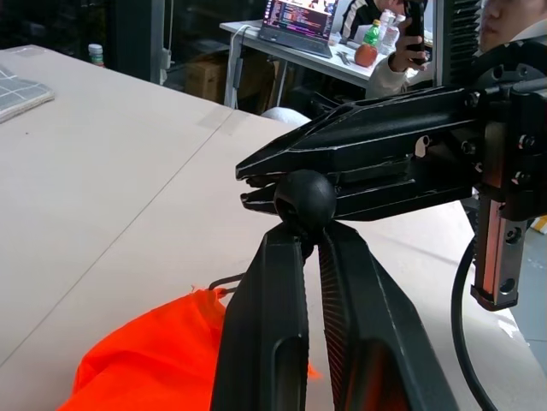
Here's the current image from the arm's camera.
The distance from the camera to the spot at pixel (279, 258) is 7.5 centimetres.
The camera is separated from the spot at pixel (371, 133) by 9.7 centimetres.
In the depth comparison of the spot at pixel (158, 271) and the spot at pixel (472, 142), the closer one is the spot at pixel (472, 142).
